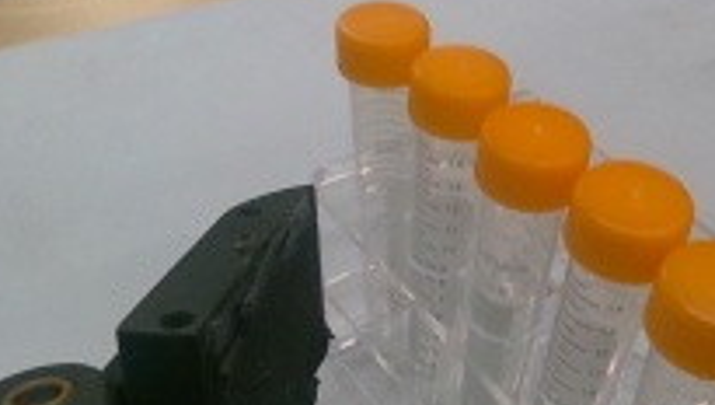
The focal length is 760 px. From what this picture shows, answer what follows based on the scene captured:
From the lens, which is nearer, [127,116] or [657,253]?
[657,253]

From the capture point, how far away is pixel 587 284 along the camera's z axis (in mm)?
126

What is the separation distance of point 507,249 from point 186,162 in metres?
0.211

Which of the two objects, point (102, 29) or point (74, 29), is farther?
point (74, 29)

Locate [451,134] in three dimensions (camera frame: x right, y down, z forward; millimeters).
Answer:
(19, -14, 151)

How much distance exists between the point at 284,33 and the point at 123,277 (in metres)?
0.180

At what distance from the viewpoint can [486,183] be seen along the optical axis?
0.454 feet

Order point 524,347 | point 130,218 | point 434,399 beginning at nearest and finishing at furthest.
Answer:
point 524,347 < point 434,399 < point 130,218

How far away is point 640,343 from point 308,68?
25.8cm

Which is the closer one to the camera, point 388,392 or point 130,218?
point 388,392

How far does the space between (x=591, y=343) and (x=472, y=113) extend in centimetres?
5.0

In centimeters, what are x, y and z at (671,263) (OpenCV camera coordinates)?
(4.9, 0.9, 11.1)

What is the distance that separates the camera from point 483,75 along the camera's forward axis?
0.152m

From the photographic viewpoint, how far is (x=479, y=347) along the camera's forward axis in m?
0.164

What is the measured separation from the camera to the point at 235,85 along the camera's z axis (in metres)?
0.375

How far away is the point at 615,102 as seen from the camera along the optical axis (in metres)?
0.359

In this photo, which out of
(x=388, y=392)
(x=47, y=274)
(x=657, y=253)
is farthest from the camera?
(x=47, y=274)

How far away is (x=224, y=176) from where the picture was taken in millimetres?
324

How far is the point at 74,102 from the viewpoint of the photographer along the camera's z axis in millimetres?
366

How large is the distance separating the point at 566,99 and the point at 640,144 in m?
0.046

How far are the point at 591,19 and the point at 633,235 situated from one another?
1.117ft

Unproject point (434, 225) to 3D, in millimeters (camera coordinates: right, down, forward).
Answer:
(18, 5, 171)

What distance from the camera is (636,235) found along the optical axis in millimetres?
116
